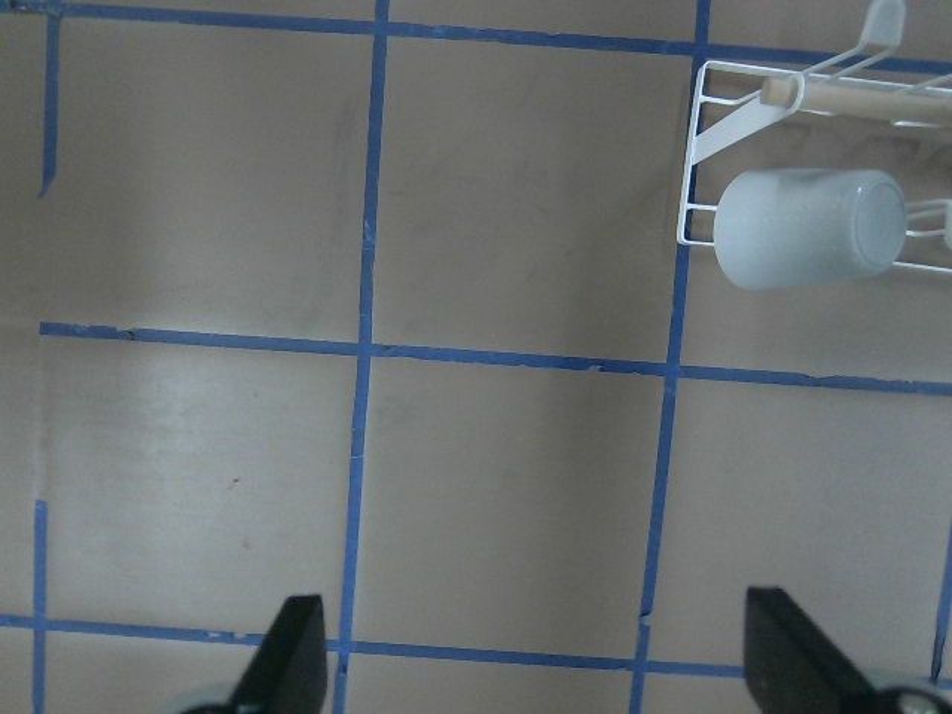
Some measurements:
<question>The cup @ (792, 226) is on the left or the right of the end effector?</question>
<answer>right</answer>
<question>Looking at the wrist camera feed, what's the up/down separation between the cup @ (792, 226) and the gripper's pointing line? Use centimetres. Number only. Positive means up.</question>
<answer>+10.5</answer>
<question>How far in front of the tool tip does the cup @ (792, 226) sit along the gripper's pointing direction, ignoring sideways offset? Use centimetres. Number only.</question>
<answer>24.2</answer>
